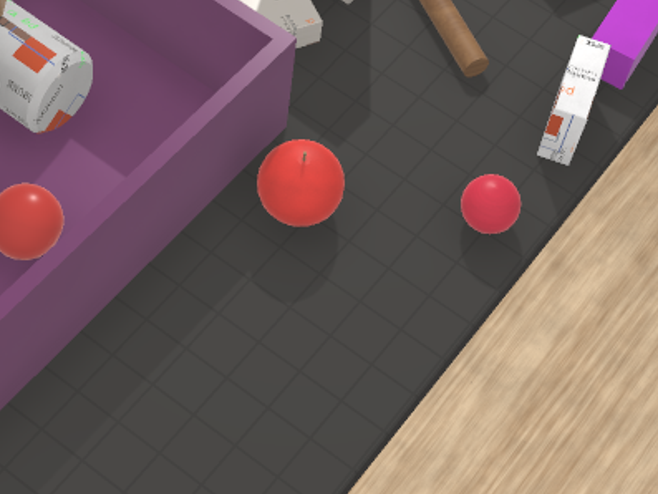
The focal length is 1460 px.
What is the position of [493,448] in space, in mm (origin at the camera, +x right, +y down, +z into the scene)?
(223, 274, 1991)

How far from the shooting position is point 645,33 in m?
1.31

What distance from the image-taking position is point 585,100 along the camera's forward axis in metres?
1.24

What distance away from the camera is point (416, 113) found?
1297mm

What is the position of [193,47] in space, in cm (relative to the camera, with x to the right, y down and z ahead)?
(-11.7, -17.2, 125.7)

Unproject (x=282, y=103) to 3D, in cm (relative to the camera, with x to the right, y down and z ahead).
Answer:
(-3.9, -12.1, 123.5)

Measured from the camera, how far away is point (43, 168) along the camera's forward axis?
1.23 meters

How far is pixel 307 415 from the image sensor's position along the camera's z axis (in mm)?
1132

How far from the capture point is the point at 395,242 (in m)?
1.22

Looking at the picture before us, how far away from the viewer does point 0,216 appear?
1.13 meters

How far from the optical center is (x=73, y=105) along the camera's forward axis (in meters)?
1.24

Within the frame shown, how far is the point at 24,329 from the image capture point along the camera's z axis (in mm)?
1059
